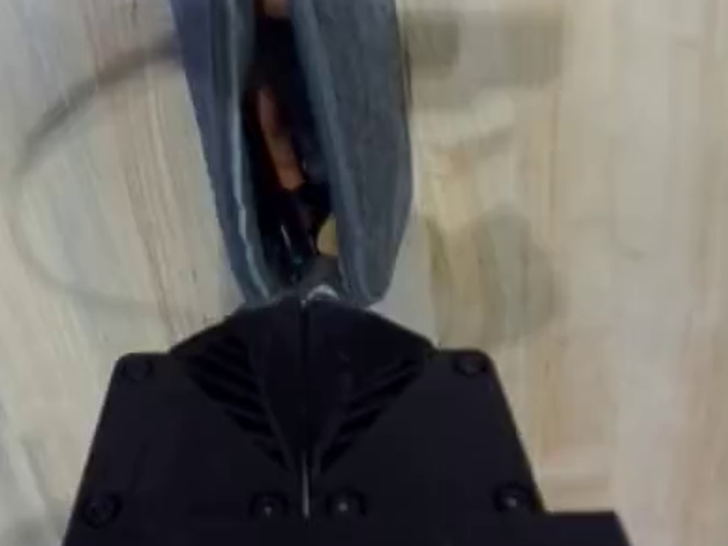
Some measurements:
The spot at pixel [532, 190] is 0.00 m above the table.
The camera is 0.32 m above the table.
